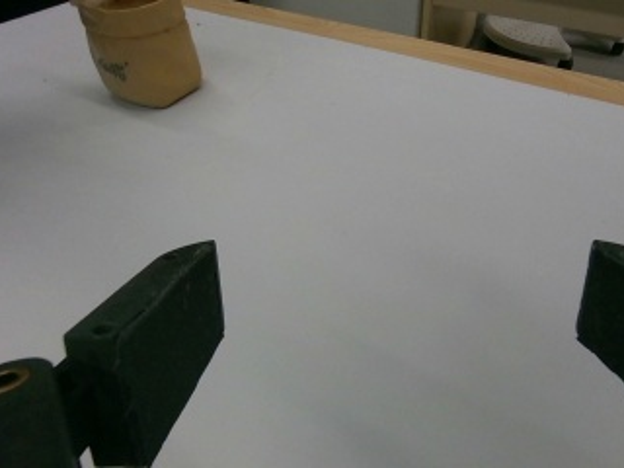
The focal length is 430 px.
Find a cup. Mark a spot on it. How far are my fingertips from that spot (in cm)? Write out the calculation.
Where the fingertips would meet: at (395, 258), depth ≈ 11.2 cm
Cup: at (143, 51), depth ≈ 31.5 cm
Forward = object depth − fingertip depth = 31.5 − 11.2 = 20.3 cm
Right of the fingertips ≈ -17.3 cm
Down from the fingertips ≈ -14.3 cm
Distance = √(forward² + right² + down²) = √(20.3² + (-17.3)² + (-14.3)²) = 30.3 cm
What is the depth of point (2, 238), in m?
0.246
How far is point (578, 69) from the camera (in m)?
1.713
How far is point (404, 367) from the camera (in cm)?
18.7
